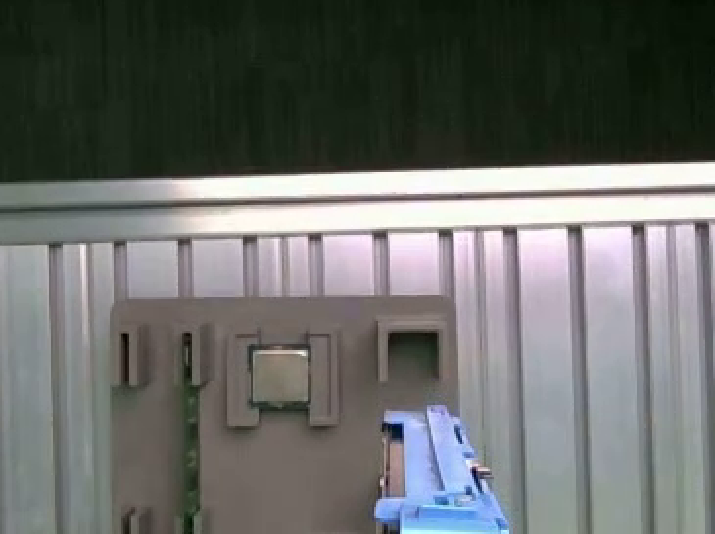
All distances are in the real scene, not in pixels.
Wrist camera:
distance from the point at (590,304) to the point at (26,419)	35 cm
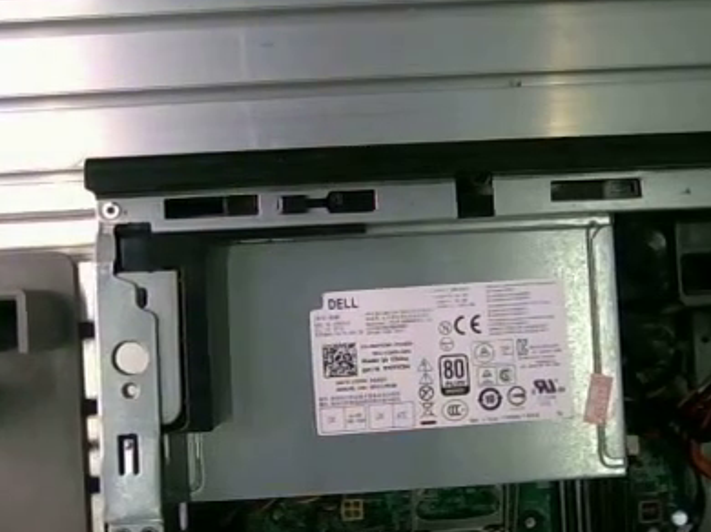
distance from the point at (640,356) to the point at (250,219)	24 cm
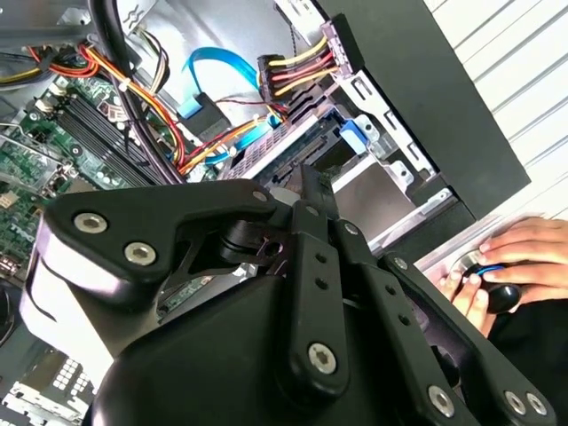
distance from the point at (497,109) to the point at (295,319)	37 cm
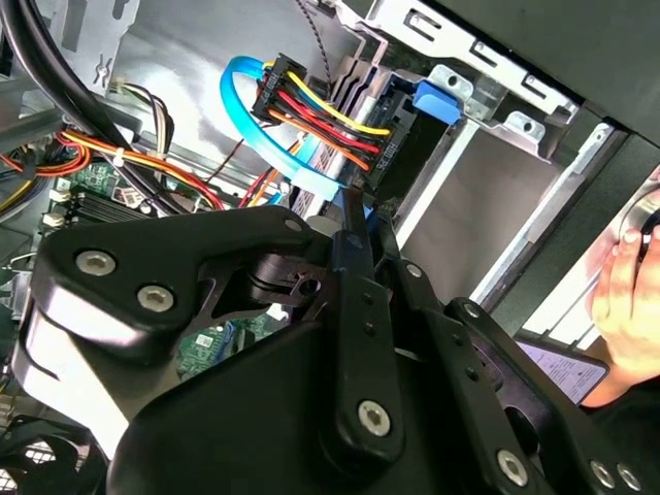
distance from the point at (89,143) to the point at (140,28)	11 cm
